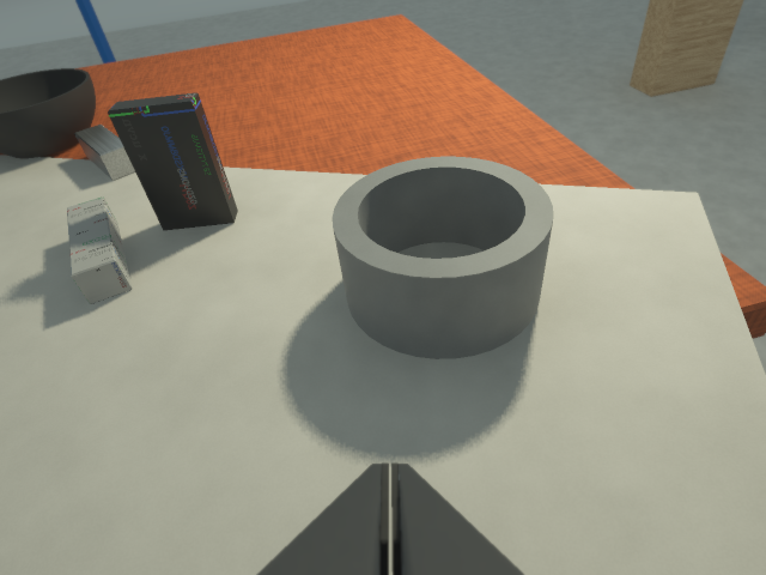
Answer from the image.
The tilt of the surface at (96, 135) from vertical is 90 degrees.
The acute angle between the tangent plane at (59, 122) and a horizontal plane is 69 degrees.
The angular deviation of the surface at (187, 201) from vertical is 0 degrees.
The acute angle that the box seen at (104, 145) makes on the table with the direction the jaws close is 47 degrees.
